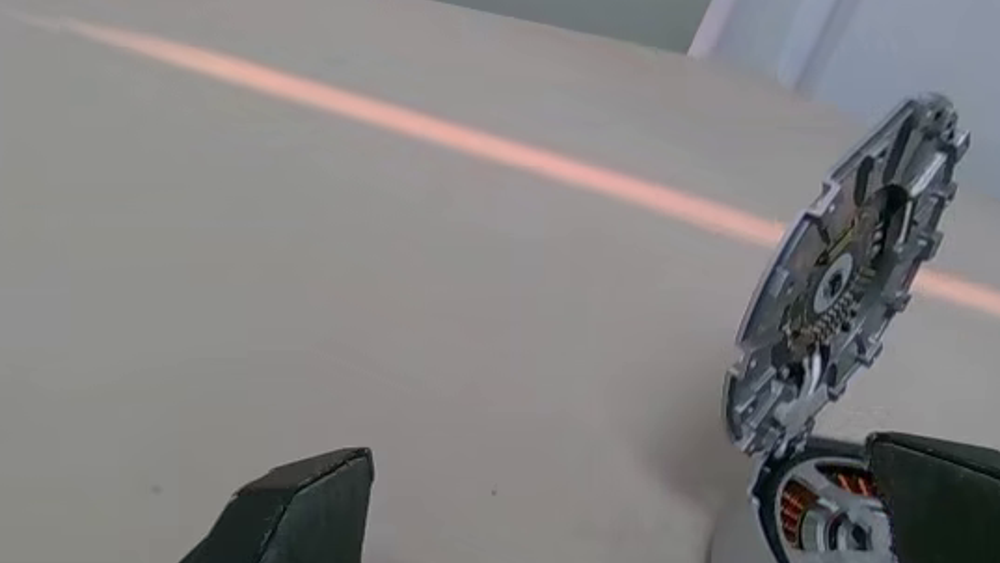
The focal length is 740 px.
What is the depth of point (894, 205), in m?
0.169
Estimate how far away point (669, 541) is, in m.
0.199
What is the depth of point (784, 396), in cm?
17.9
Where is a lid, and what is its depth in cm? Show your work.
Location: (837, 282)
Edges: (745, 448), (943, 97)
Size in the image = sqrt((943 - 745)**2 + (448 - 97)**2) = 403 px
Physical size ~ 8.8 cm
Depth = focal length * physical size / size in the image = 740 * 8.8 / 403 = 16.2 cm
